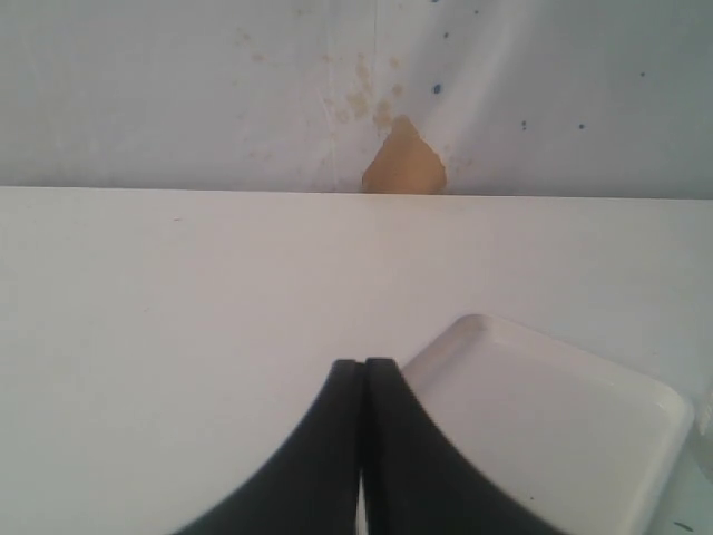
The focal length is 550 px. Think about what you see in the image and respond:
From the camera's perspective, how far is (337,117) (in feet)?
2.285

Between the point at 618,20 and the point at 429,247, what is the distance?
0.337 meters

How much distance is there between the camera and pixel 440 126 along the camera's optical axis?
0.703 m

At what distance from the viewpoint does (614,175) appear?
737 millimetres

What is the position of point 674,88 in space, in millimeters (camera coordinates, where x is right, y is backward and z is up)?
(386, -668, 186)

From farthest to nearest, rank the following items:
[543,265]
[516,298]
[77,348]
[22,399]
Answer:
[543,265] > [516,298] > [77,348] > [22,399]

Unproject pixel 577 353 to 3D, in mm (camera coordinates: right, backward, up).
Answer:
(173, -429, -86)

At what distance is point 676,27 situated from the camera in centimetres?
62.9

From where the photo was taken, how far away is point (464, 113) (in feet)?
2.269

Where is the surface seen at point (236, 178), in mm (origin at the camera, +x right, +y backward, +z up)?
(-161, -748, 87)

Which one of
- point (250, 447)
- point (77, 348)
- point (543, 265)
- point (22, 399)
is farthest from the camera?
point (543, 265)

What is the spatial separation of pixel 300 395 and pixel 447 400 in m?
0.105

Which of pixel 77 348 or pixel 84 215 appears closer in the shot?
pixel 77 348

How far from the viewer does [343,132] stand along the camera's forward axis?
708 mm

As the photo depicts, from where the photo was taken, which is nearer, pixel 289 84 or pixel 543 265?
pixel 543 265

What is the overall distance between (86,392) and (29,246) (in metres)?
0.275

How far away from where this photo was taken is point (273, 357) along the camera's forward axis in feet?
1.429

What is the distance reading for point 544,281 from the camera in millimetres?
537

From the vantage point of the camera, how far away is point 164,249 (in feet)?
1.962

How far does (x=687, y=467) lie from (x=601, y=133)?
0.469 m

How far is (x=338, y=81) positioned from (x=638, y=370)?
0.452 m

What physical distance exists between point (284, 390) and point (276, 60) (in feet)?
1.364

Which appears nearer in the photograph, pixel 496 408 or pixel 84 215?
pixel 496 408
